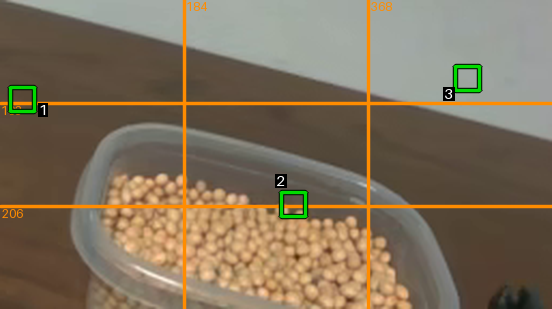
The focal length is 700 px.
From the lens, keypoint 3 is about 0.672 m away.
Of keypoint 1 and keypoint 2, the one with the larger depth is keypoint 1.
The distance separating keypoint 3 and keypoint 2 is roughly 0.363 m.
